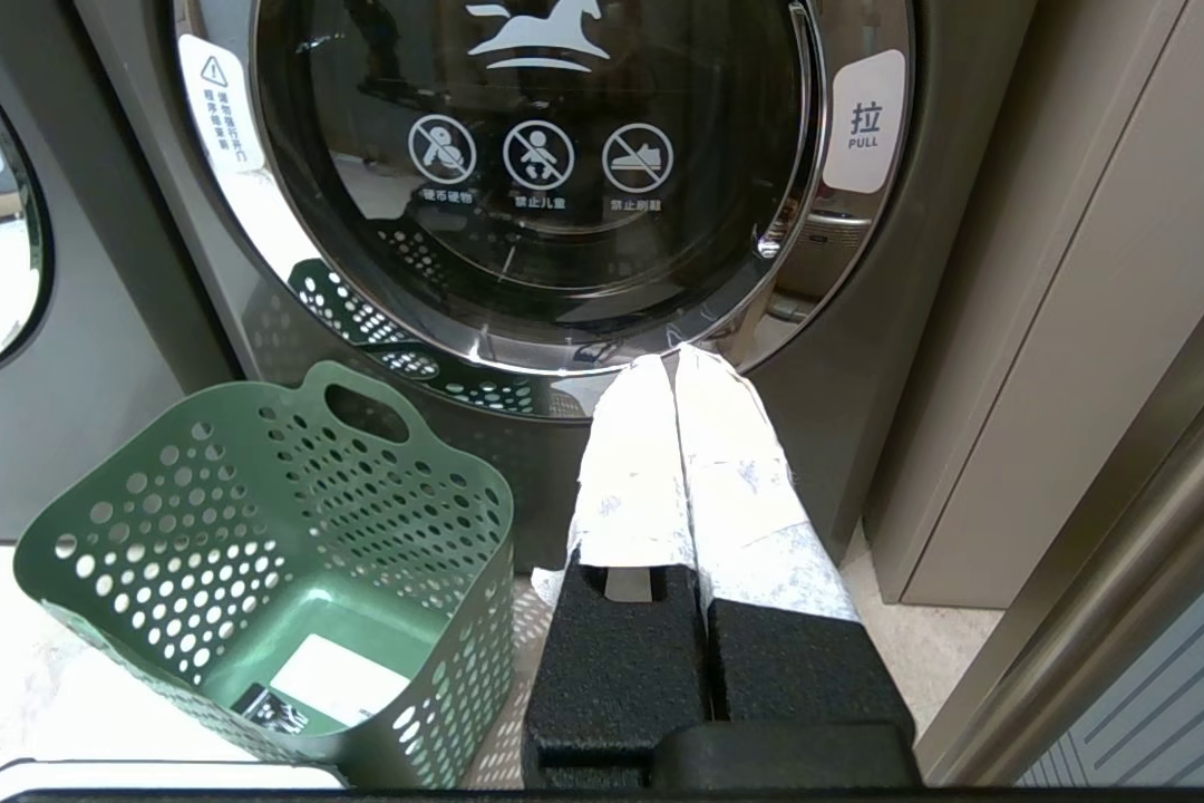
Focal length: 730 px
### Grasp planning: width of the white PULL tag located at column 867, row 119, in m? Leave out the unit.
0.049

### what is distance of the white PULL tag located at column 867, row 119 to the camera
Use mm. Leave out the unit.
505

